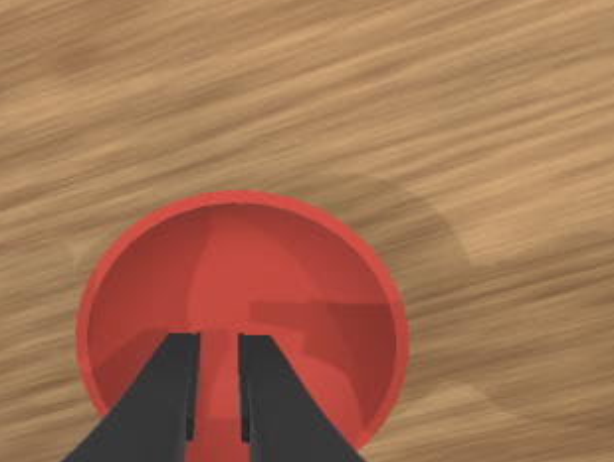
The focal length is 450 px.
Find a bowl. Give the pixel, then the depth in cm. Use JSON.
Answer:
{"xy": [246, 292], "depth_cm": 13.4}

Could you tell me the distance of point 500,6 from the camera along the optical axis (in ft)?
0.409

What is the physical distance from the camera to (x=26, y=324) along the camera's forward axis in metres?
0.131

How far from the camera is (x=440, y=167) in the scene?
0.135m

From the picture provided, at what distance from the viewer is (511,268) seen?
14.8 centimetres

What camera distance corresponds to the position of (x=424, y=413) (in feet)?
0.522

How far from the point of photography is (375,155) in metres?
0.132
